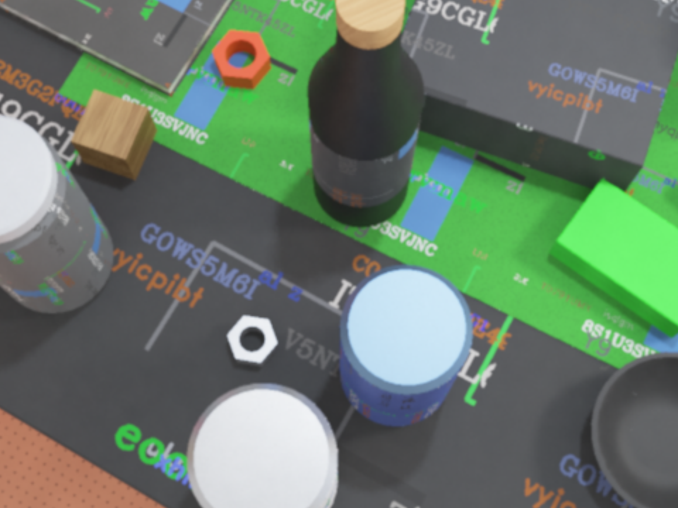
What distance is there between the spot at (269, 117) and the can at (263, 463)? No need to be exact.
255 millimeters
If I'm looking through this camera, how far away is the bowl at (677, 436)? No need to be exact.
662 millimeters
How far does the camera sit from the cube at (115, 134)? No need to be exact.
681 millimeters
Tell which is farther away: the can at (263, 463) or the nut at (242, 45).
The nut
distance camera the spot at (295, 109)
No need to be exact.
725 millimeters
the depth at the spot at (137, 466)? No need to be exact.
662 millimeters
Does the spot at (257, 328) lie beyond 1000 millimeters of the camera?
Nope
